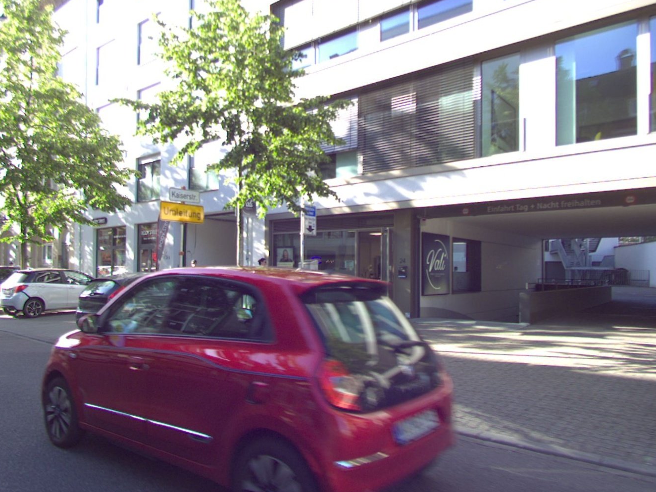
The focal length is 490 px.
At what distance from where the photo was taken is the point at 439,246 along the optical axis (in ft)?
50.3

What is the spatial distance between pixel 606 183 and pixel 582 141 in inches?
45.7

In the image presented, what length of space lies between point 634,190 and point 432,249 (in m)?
5.30

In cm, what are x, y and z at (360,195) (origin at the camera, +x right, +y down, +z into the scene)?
(89, -139, 1417)

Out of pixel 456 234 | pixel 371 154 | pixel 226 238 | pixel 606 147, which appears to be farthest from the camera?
pixel 226 238

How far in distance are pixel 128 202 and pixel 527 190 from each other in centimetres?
1440

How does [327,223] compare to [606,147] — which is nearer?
[606,147]

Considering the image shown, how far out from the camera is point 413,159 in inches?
535

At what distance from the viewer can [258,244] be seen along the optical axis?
54.4 feet

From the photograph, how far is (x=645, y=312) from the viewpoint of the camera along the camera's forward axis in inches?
636

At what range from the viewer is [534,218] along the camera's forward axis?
15.8 m

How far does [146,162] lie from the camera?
21290mm

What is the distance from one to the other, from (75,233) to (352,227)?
16929 mm

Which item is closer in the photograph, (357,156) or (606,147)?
(606,147)

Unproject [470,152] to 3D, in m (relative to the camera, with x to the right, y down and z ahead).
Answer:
(3.53, -2.27, 12.74)

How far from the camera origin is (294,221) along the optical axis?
52.2 ft

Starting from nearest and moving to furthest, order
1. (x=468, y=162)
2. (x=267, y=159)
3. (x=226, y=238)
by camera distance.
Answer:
(x=267, y=159) → (x=468, y=162) → (x=226, y=238)

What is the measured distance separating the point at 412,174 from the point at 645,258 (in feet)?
119

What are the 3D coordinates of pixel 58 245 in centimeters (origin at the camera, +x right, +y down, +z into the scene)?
(-1482, -1, 2613)

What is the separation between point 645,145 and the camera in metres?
10.2

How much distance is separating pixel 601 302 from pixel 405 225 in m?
10.6

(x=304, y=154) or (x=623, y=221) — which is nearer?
(x=304, y=154)

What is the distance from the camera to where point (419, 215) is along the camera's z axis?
14085 mm
